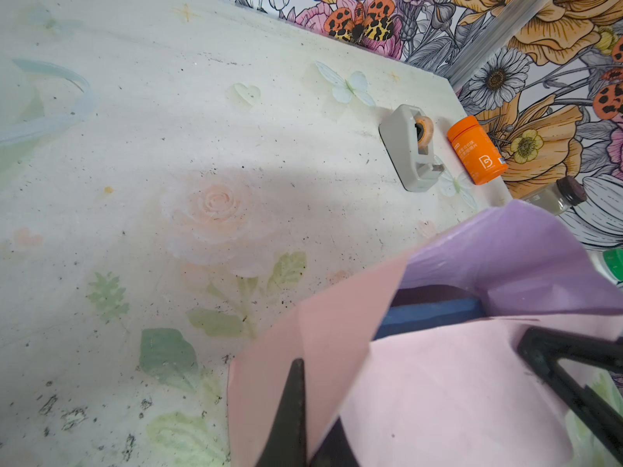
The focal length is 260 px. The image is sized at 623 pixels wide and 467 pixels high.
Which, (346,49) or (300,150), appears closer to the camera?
(300,150)

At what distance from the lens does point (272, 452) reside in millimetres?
60

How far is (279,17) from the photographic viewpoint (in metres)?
0.458

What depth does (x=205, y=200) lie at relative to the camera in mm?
251

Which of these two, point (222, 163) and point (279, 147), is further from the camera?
point (279, 147)

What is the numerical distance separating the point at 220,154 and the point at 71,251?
0.148m

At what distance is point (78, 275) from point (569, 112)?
77.4 cm

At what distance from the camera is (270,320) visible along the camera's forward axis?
0.234 metres

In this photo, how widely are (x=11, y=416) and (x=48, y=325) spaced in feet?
0.152

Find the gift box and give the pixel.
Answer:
(425,319)

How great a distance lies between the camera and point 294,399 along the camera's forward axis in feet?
0.246

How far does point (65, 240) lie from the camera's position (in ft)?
0.630

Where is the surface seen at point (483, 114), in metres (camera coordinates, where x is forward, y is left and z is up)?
(0.634, -0.416, 0.271)

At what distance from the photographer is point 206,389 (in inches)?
7.71

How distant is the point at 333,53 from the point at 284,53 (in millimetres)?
107

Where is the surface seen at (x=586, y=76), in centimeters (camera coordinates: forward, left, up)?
(47.9, -50.4, 26.9)

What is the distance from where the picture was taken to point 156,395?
0.182m

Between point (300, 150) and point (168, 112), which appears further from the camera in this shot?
point (300, 150)
